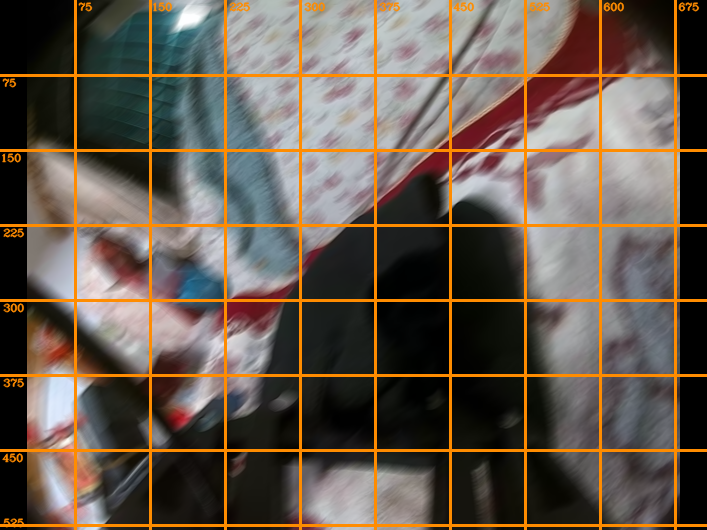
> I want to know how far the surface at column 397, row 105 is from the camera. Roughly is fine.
0.27 m.
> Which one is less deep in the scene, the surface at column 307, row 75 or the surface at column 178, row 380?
The surface at column 307, row 75.
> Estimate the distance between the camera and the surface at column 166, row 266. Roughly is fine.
0.92 m.
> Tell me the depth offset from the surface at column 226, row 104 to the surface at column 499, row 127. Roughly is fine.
-0.19 m.
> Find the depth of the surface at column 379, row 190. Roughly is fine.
0.37 m.
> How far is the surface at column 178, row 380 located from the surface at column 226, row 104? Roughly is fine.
1.54 m.
